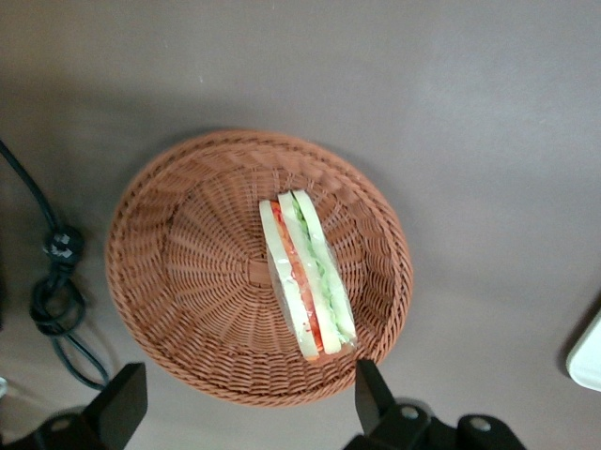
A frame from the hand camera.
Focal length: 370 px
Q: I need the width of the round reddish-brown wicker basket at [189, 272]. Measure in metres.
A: 0.287 m
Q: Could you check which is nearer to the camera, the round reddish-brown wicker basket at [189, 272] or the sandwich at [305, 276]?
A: the sandwich
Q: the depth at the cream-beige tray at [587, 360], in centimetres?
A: 40.2 cm
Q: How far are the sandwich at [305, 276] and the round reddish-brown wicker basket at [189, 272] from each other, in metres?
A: 0.159 m
